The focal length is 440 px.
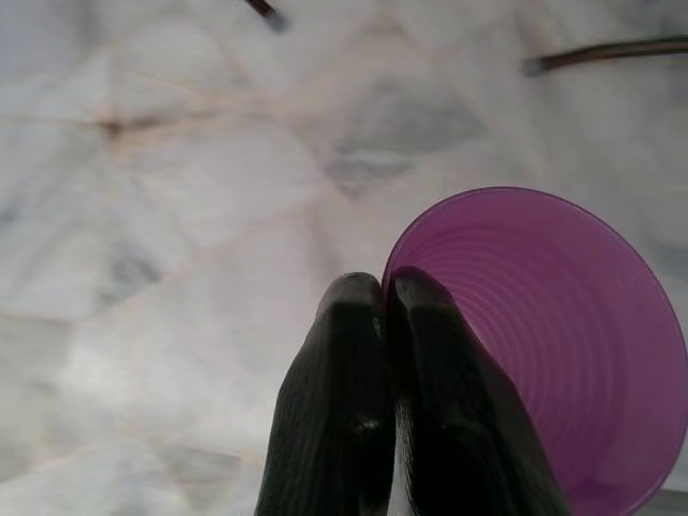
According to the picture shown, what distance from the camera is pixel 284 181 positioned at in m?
0.763

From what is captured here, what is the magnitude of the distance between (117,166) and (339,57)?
0.442 meters

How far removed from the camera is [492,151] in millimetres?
783

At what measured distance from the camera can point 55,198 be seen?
0.775 m

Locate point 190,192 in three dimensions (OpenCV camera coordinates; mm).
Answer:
(-277, -120, 762)

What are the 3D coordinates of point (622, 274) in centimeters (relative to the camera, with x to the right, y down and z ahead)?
(7.4, 0.3, 11.8)

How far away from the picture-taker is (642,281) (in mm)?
114

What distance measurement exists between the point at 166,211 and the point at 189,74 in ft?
0.831

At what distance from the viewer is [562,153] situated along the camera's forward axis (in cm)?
78.8

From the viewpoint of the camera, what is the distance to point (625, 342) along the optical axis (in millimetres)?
116

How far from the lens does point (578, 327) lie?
12.6 centimetres

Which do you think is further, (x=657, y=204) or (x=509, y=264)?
(x=657, y=204)

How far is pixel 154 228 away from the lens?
757 millimetres

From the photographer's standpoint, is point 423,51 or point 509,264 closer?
point 509,264

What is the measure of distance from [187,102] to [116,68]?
0.493 feet

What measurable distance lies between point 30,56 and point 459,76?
0.786m

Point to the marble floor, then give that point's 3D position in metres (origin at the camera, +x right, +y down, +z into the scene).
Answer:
(162, 161), at (-0.329, -0.176, 0.770)

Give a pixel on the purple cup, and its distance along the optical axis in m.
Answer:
[559,334], 0.130 m
